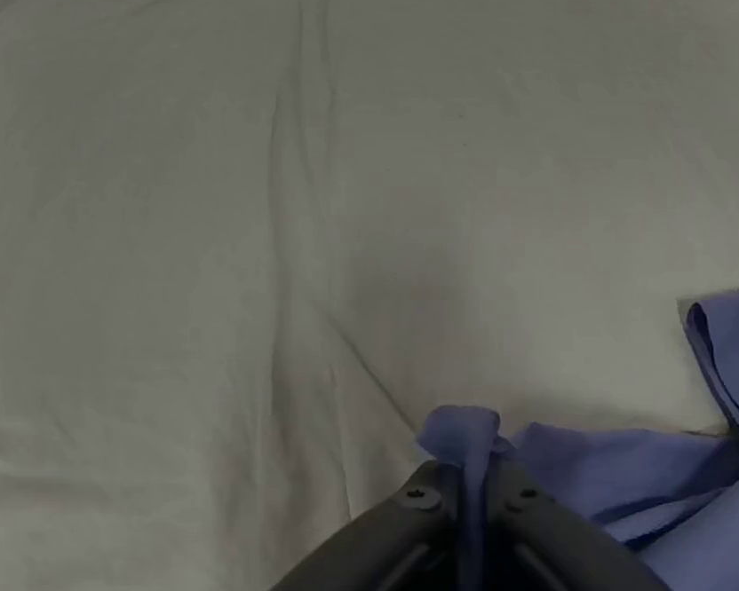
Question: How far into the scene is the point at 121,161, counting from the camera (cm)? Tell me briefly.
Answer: Somewhere near 27.2 centimetres.

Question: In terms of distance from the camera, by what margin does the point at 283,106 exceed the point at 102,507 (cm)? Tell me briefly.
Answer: About 10.7 centimetres further away.

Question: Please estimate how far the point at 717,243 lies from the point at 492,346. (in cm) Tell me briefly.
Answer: The distance is about 13.4 centimetres.

